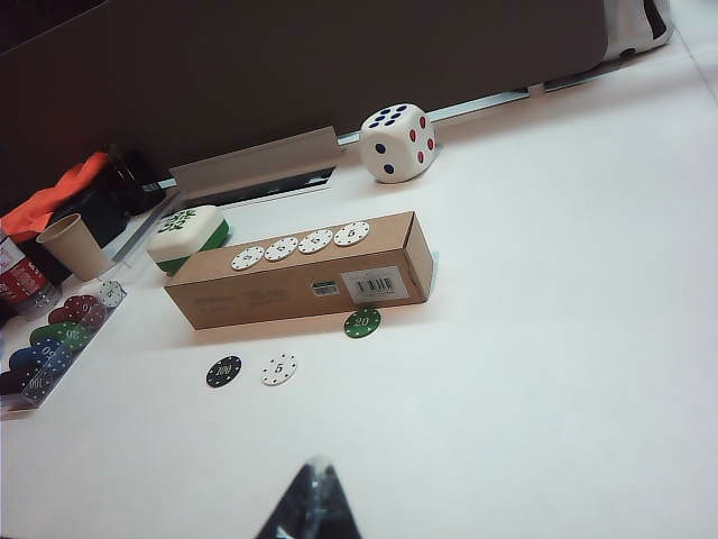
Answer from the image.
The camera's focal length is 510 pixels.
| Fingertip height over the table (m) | 0.239 |
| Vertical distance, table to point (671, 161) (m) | 0.000 |
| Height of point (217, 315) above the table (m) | 0.017 |
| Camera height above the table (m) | 0.317 |
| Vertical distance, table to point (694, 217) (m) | 0.000 |
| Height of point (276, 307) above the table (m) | 0.018 |
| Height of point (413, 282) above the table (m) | 0.027 |
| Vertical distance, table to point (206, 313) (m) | 0.023 |
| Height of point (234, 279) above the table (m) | 0.062 |
